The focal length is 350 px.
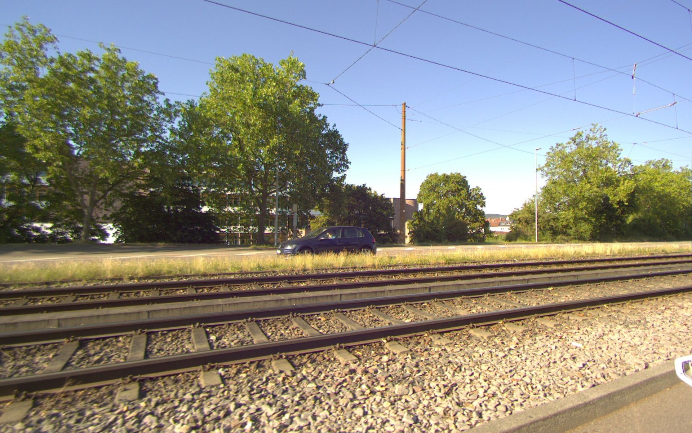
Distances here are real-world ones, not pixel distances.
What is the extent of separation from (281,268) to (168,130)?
58.8 feet

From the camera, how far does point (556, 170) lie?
4572 cm

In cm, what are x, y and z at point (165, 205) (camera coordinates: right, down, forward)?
(-1383, -101, 2675)

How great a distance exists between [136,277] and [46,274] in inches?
68.3

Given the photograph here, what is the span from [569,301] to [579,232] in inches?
1804

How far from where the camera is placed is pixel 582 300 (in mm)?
6182

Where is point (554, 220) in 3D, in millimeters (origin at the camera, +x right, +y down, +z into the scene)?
(25570, 151, 44019)

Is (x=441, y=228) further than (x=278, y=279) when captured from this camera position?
Yes

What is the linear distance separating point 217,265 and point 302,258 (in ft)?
8.17

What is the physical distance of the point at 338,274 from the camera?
9087mm

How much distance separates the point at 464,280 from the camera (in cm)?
772

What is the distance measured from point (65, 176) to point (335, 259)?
80.7ft

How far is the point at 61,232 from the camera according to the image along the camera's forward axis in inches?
1016

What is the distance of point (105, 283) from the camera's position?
6796mm

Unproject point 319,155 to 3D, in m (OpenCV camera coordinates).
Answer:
(-2.10, -4.45, 25.91)

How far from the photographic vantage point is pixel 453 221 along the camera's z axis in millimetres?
34776

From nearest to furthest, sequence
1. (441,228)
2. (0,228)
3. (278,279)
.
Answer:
(278,279)
(0,228)
(441,228)

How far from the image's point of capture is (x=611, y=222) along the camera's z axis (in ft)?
168

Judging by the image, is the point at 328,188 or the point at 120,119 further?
the point at 328,188

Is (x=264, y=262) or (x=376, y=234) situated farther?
(x=376, y=234)

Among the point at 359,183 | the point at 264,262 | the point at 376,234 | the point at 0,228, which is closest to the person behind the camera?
the point at 264,262

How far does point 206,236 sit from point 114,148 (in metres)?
8.47

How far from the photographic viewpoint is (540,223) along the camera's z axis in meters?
40.6
